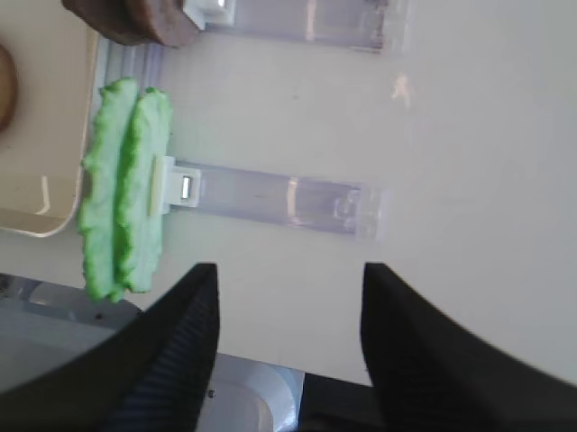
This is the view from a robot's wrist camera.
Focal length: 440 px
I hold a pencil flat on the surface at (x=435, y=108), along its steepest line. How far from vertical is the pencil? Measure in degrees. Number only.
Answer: 90
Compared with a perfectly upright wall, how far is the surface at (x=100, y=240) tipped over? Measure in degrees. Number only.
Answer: 5
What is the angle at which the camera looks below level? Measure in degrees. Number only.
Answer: 82
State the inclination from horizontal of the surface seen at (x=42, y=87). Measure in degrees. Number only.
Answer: 1
